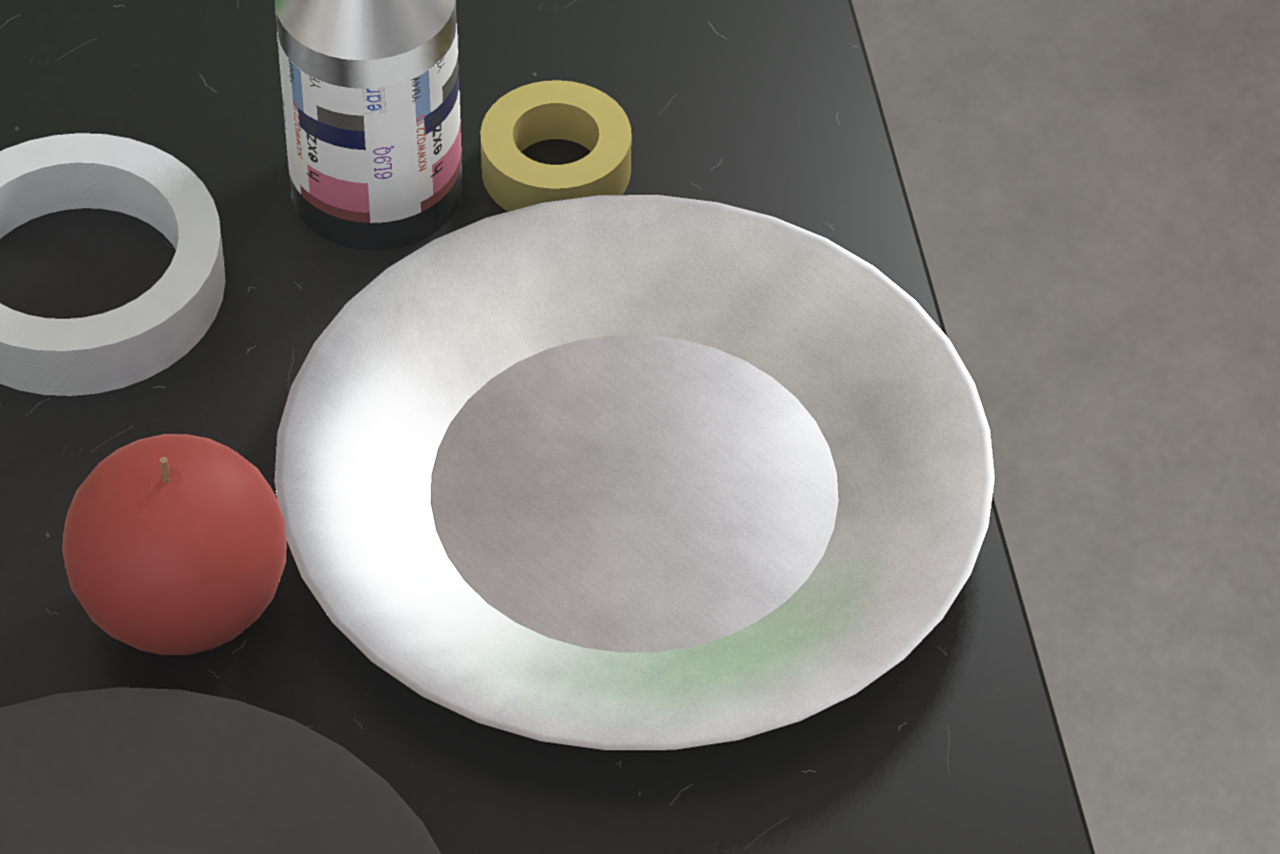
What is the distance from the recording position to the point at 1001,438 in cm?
250.4

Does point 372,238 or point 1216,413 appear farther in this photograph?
point 1216,413

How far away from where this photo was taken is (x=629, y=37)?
1424mm

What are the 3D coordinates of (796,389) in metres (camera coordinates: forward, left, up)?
(1.305, -0.055, 0.013)

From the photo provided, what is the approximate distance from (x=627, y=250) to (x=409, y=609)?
17.6cm

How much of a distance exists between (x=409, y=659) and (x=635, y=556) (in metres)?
0.093

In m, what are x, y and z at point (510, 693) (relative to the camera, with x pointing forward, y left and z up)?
(1.205, 0.042, -0.087)

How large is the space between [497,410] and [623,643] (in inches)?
4.34

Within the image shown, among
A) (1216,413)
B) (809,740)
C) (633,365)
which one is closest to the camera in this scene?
(809,740)

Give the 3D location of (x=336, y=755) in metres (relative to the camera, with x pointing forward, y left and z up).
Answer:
(1.181, 0.097, -0.105)

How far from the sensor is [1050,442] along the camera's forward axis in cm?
250.2

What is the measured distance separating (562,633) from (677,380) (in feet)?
0.388

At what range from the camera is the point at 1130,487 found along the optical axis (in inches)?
97.54

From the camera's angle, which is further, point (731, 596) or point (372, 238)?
point (372, 238)

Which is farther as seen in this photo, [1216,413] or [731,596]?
[1216,413]

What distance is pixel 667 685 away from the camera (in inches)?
47.84

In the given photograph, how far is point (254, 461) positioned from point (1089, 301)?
4.515 ft

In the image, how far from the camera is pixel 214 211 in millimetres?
1330

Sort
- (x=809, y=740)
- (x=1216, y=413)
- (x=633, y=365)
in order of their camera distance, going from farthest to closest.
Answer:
(x=1216, y=413) → (x=633, y=365) → (x=809, y=740)

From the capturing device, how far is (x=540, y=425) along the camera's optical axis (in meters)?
1.294

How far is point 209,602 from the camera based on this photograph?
1.192m

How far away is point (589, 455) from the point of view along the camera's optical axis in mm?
1285

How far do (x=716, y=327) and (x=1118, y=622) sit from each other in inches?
44.58
